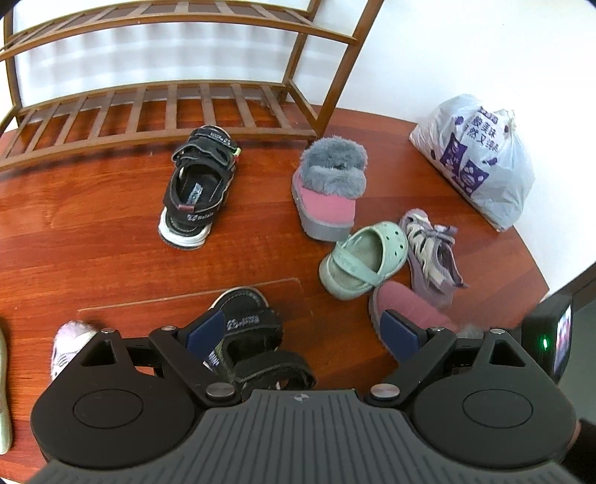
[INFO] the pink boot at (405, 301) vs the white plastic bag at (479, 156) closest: The pink boot.
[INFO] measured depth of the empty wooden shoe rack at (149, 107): 494 millimetres.
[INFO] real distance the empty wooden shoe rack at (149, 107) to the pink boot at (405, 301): 620 millimetres.
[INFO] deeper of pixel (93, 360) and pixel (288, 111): Pixel (288, 111).
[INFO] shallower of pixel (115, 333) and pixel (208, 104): Pixel (115, 333).
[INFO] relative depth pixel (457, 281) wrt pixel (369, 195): -156 millimetres.
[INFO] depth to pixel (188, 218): 295 millimetres.
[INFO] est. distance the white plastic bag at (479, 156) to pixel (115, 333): 692 millimetres.
